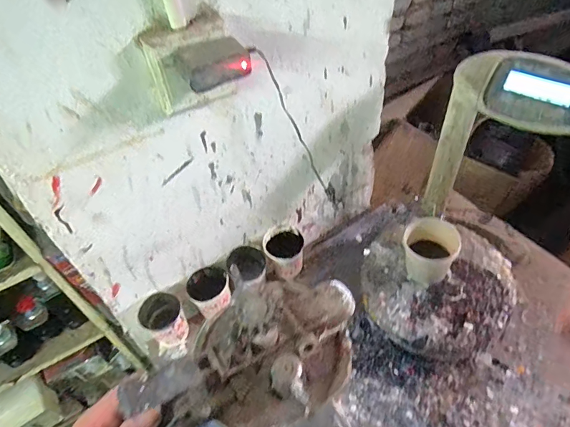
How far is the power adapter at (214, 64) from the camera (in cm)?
41.7
